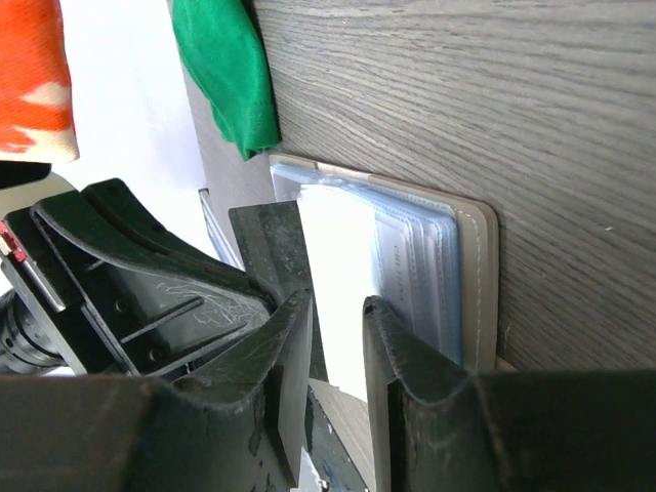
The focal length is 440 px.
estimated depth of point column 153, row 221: 0.238 m.
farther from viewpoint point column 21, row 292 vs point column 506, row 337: Point column 21, row 292.
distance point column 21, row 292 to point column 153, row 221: 0.068 m.
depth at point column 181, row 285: 0.208 m.
